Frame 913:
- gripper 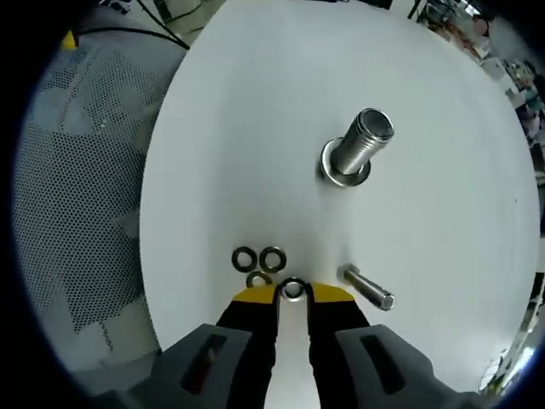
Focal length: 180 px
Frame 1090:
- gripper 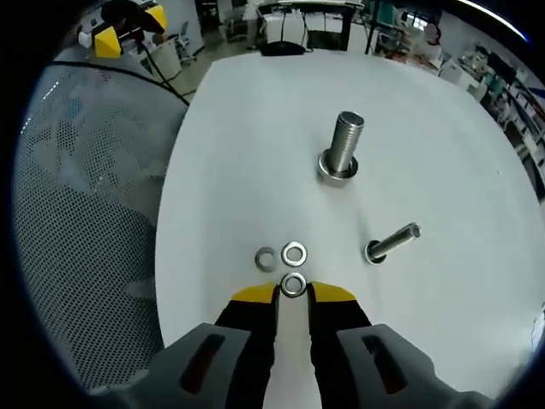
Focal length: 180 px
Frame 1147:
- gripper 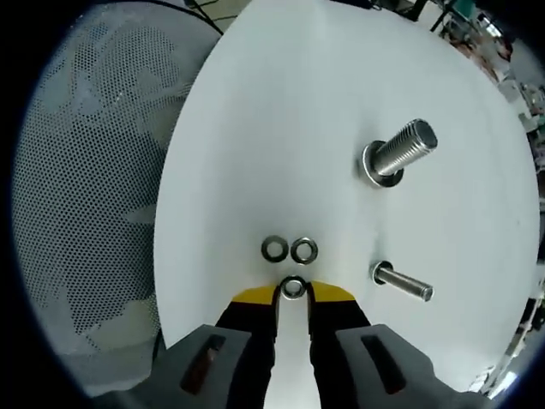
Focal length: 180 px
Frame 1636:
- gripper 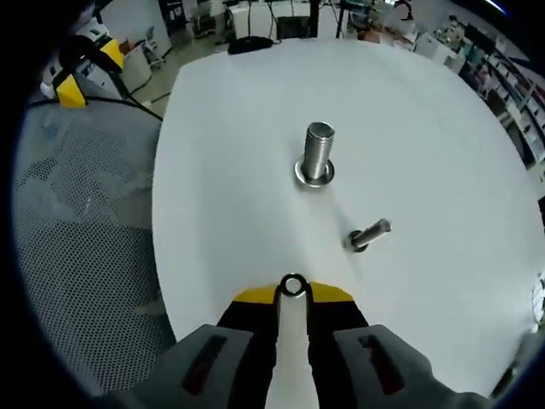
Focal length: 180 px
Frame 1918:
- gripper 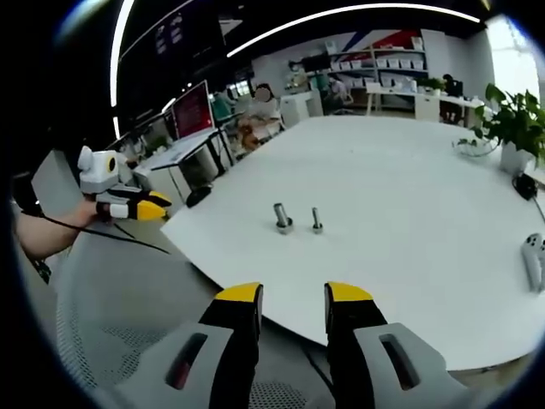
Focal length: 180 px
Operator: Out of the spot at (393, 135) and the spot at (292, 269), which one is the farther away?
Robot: The spot at (393, 135) lies farther out.
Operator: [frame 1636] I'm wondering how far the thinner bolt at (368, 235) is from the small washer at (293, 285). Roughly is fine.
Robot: About 6 cm apart.
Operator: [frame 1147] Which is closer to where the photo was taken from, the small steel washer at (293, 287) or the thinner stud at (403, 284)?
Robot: The thinner stud is nearer the lens.
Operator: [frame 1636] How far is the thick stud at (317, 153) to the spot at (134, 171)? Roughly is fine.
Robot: About 25 cm apart.
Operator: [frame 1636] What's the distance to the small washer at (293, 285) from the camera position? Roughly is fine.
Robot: Roughly 12 cm.
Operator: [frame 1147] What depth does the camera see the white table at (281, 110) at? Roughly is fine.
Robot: The white table at (281, 110) sits about 14 cm away.
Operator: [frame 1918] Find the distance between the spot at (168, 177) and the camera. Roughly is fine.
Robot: Roughly 203 cm from the viewpoint.
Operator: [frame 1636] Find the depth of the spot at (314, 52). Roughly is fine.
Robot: About 30 cm from the camera.
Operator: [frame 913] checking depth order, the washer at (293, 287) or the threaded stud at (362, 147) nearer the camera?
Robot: I'd say the threaded stud.
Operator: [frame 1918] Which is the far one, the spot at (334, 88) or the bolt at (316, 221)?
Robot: The spot at (334, 88), it's more distant.
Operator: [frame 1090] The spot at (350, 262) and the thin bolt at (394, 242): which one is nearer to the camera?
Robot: That's the thin bolt at (394, 242).
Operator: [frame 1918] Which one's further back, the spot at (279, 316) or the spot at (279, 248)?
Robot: That's the spot at (279, 248).
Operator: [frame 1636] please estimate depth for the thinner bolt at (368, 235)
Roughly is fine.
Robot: About 11 cm.
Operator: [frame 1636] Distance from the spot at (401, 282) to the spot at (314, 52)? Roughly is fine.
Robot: Straight line: 46 cm.
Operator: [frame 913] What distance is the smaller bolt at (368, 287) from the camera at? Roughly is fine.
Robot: Somewhere near 8 cm.
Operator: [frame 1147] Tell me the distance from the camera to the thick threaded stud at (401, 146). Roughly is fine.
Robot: The thick threaded stud at (401, 146) sits about 8 cm away.
